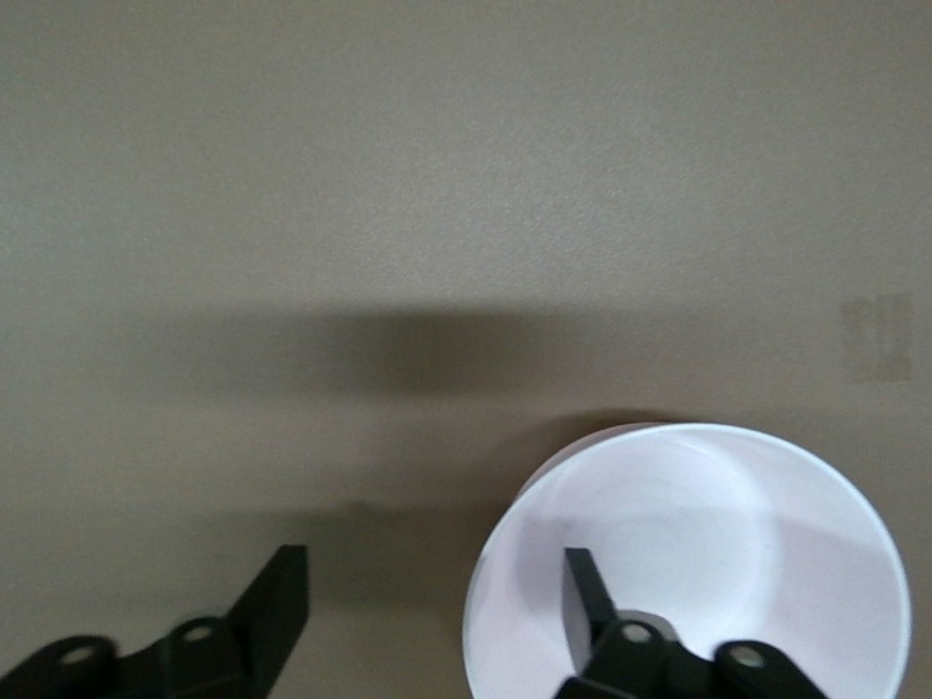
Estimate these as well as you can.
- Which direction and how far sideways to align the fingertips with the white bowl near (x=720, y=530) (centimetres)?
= right 9.6
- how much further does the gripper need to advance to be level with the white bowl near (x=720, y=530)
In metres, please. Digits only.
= 0.028
